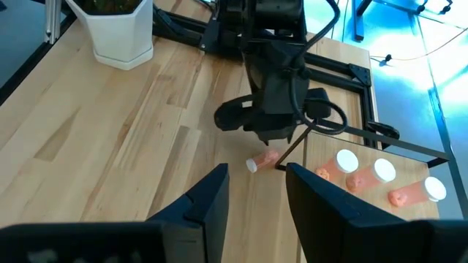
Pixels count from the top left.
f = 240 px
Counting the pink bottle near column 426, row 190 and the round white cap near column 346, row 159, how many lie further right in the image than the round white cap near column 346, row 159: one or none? One
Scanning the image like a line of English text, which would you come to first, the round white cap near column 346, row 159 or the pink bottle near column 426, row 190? The round white cap
